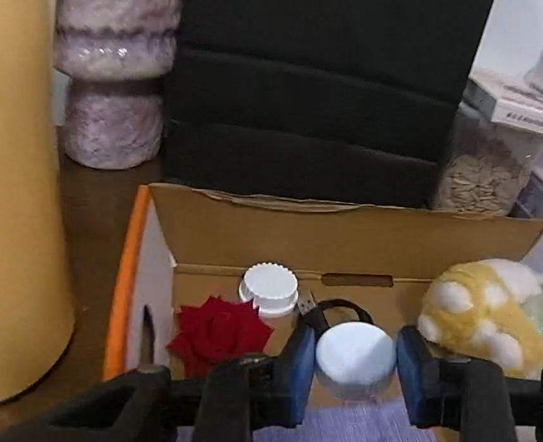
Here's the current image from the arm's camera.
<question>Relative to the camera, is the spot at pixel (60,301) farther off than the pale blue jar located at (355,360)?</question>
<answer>Yes.</answer>
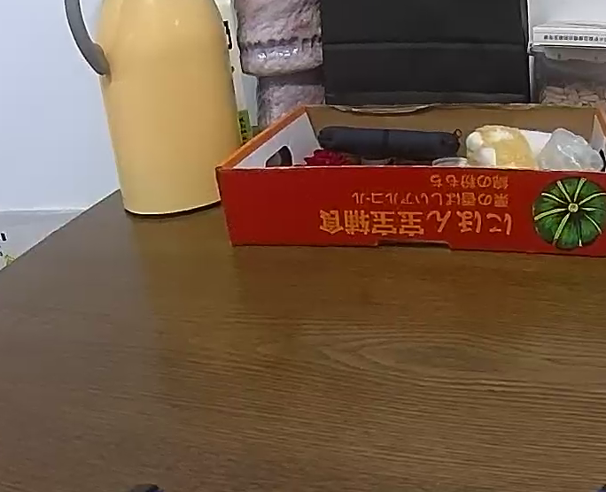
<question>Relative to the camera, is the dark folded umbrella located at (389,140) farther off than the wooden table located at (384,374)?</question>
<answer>Yes.</answer>
